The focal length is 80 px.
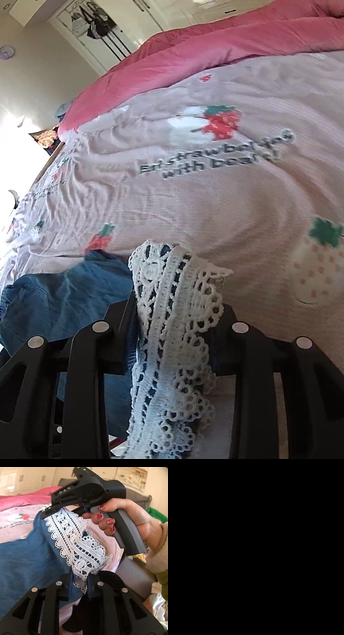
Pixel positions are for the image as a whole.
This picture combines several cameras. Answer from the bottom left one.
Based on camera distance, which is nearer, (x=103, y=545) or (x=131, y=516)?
(x=131, y=516)

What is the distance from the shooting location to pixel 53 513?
0.487 feet

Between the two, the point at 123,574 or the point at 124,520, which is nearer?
the point at 124,520

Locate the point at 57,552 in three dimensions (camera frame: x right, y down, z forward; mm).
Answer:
(-46, 3, 135)

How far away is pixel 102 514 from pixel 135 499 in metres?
1.384

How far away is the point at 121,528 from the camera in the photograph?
0.389 ft

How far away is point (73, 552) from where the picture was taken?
11.1 centimetres

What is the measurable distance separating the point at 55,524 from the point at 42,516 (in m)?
0.047

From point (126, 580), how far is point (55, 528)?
80.8 centimetres

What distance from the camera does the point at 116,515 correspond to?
0.379 feet

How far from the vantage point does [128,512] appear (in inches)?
4.30

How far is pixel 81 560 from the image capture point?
0.106 meters

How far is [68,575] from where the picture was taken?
94 mm

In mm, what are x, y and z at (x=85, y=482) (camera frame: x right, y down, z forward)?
(4, -99, 84)

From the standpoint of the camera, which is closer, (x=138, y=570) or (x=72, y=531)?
(x=72, y=531)

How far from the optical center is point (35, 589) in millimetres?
61

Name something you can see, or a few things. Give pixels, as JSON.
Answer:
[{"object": "white lace hem", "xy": [79, 549]}, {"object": "blue denim pants", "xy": [14, 565]}, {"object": "pink strawberry bedsheet", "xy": [1, 523]}]

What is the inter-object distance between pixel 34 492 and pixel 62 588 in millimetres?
1345
